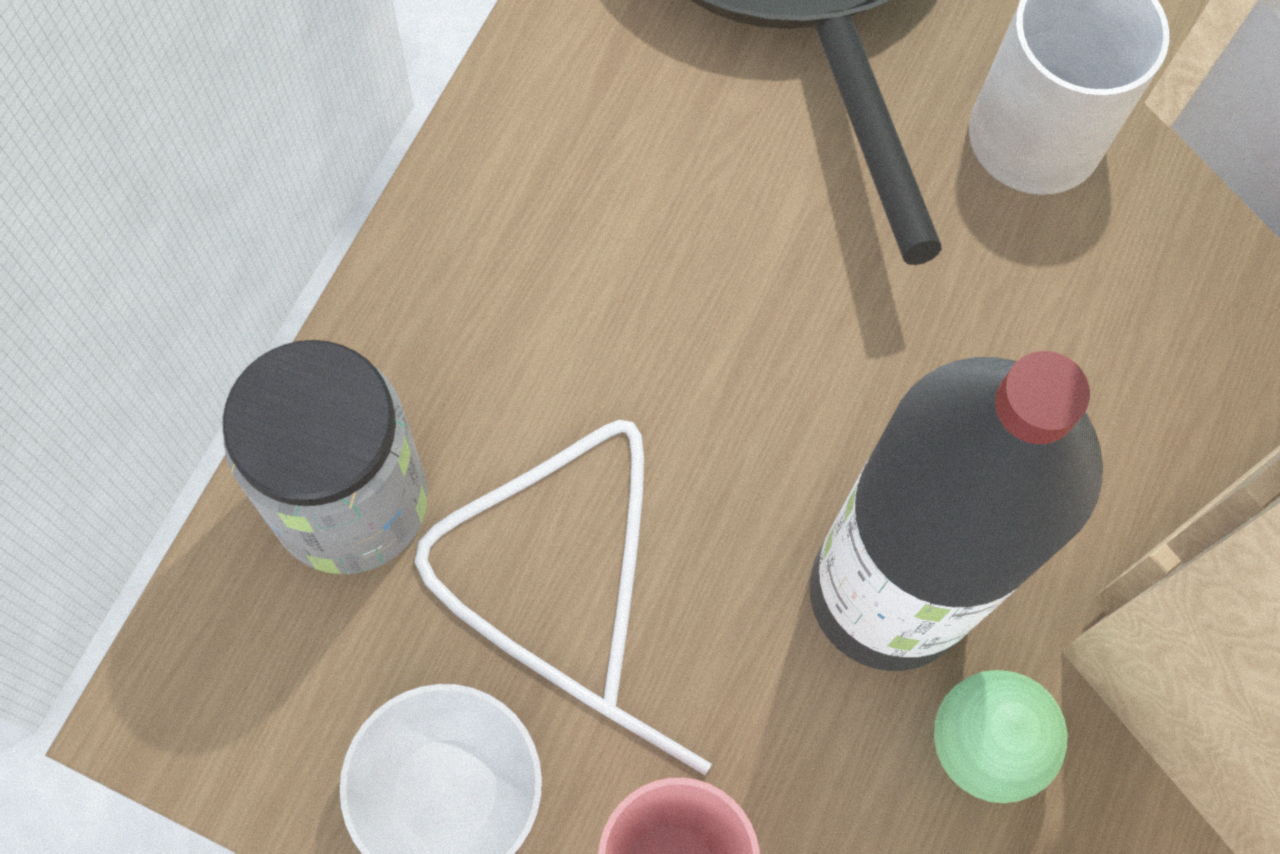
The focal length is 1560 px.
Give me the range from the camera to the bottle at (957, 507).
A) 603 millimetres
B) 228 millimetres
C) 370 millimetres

A) 603 millimetres

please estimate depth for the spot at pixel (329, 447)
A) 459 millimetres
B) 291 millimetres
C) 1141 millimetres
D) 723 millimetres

D) 723 millimetres

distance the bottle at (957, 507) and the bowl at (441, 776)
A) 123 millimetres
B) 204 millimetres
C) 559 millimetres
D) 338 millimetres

D) 338 millimetres

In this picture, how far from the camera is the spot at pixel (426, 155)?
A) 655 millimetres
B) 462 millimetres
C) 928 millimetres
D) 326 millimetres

C) 928 millimetres

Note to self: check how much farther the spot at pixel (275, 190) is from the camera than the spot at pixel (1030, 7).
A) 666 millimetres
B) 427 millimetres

A) 666 millimetres

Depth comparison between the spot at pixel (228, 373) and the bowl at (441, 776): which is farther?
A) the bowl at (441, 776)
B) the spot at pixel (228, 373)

B) the spot at pixel (228, 373)

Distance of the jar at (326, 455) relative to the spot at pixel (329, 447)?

4 millimetres

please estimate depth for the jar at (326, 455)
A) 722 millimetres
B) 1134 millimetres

A) 722 millimetres

